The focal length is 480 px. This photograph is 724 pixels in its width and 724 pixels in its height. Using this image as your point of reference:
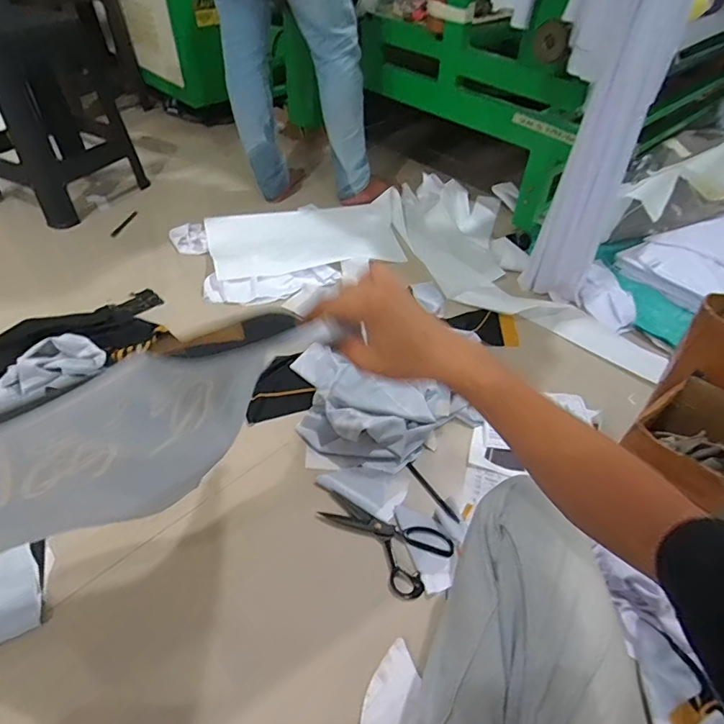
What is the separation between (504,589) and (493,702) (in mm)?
114

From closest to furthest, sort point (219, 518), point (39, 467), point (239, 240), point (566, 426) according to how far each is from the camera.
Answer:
point (566, 426) < point (39, 467) < point (219, 518) < point (239, 240)

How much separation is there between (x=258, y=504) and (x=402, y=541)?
25.4 cm

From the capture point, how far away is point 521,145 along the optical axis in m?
1.339

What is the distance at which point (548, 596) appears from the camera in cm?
55.8

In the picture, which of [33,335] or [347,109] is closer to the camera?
[33,335]

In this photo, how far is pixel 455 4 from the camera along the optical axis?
1.303 m

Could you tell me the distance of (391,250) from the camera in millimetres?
1353

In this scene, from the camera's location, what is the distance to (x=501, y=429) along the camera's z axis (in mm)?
426

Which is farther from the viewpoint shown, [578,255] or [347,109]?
[347,109]

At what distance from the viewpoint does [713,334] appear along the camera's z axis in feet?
2.591

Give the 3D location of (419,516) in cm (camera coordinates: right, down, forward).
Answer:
(9.8, 26.1, 81.6)

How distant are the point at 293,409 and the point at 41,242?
128.1 cm

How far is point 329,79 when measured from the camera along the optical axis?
4.470 feet

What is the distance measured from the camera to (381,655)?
682mm

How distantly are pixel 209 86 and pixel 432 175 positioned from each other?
1.068 metres

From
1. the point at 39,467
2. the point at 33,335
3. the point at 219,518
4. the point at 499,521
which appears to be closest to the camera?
the point at 39,467

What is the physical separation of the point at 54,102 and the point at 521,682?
6.616 ft

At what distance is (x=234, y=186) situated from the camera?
1.699 m

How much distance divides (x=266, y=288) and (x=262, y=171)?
0.501 meters

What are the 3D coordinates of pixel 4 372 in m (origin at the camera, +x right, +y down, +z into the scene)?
(-0.739, 0.022, 0.997)

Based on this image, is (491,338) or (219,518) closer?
(219,518)

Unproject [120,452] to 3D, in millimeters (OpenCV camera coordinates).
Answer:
(-268, 100, 536)
